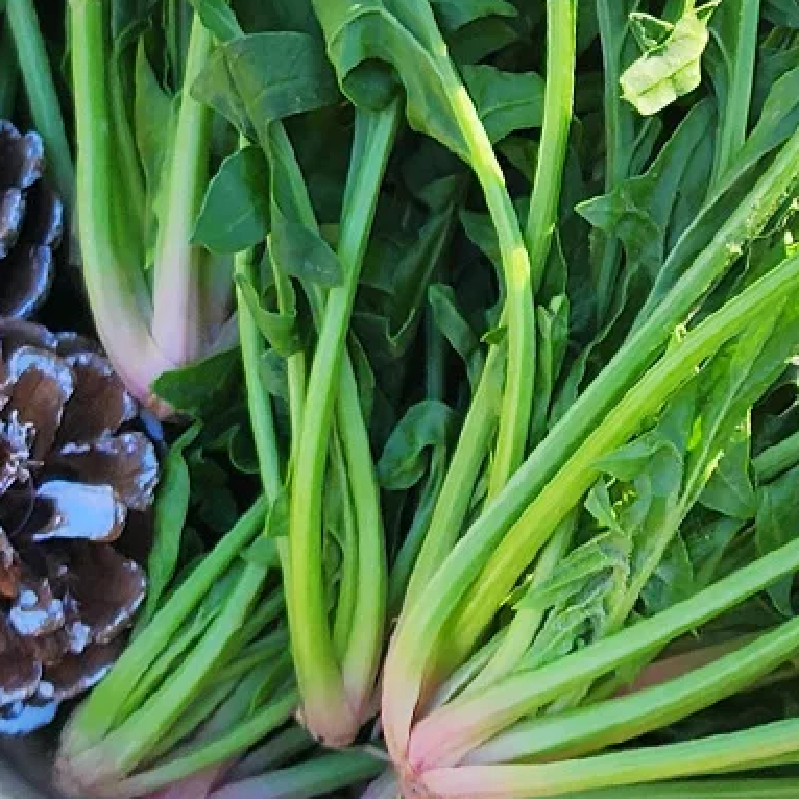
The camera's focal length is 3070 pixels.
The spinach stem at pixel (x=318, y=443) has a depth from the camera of 45.7 centimeters.
